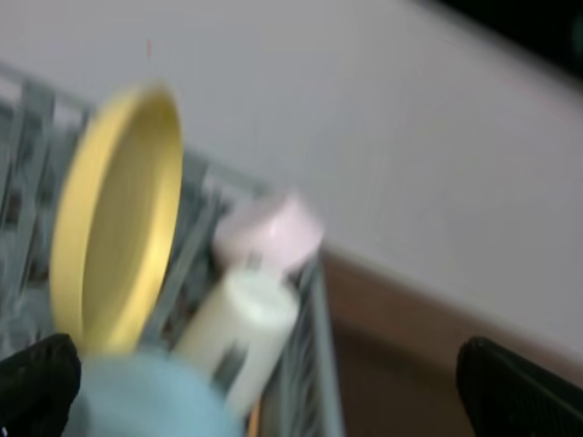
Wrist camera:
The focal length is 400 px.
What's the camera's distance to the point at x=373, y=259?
0.680 metres
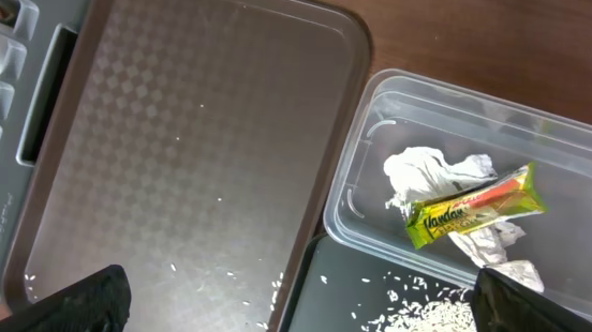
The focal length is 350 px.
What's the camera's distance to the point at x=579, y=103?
0.333 metres
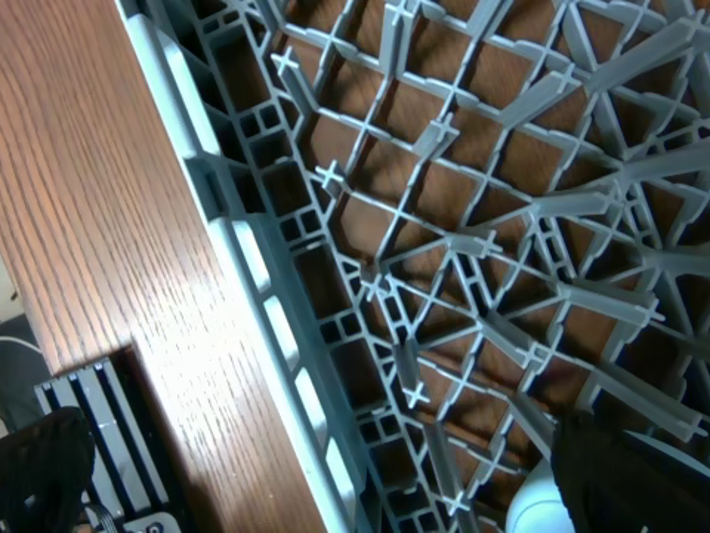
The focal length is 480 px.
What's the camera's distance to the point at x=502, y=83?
0.290 metres
